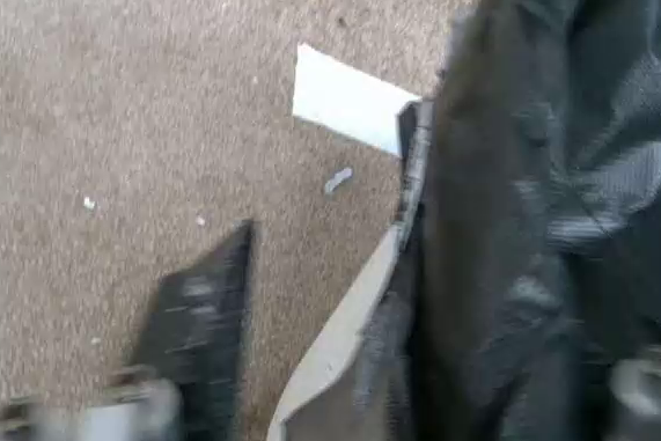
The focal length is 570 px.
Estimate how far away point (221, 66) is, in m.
0.410
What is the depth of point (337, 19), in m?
0.468
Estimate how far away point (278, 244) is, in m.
0.383
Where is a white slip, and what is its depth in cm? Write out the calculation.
Position in the image: (349, 101)
Edges: (335, 132), (359, 71)
Span in pixels = √((359 - 335)² + (132 - 71)²) = 66 px
Real span ≈ 5.0 cm
Depth = focal length × real span / span in pixels = 570 × 5.0 / 66 = 43.2 cm
